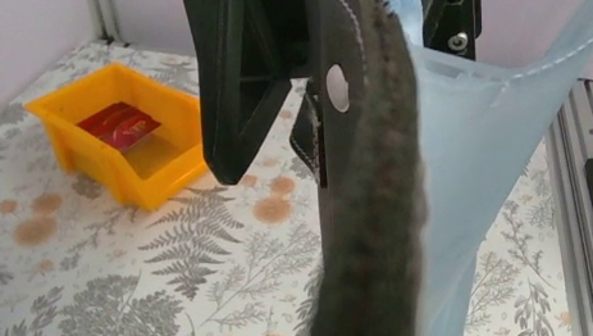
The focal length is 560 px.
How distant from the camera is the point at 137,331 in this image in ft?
1.668

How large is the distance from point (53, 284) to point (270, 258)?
7.93 inches

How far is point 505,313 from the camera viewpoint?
502 millimetres

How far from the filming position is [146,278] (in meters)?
0.554

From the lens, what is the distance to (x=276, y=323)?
0.508 metres

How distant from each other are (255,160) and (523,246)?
0.328m

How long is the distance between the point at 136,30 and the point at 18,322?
1.883 ft

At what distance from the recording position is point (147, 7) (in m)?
0.937

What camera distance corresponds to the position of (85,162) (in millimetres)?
647

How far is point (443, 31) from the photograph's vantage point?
184mm

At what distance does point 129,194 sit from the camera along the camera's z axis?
0.617 metres

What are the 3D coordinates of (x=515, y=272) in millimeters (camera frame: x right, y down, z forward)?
(225, 107, 540)

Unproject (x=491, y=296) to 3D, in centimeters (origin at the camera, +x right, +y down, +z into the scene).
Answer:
(19.1, 12.6, 51.7)

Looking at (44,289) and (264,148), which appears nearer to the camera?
(44,289)

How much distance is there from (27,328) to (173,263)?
132 mm

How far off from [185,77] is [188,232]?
310mm

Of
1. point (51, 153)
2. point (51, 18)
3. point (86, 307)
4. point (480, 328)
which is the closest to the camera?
point (480, 328)

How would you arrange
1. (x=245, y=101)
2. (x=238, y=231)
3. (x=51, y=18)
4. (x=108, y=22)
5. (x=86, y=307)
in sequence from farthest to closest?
(x=108, y=22) → (x=51, y=18) → (x=238, y=231) → (x=86, y=307) → (x=245, y=101)

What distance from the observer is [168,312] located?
1.715 feet

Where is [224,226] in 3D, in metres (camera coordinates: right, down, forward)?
(-0.073, 0.062, 0.604)

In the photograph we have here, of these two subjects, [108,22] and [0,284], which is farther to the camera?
[108,22]

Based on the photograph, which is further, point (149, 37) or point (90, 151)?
point (149, 37)

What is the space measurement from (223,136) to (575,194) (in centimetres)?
58.2
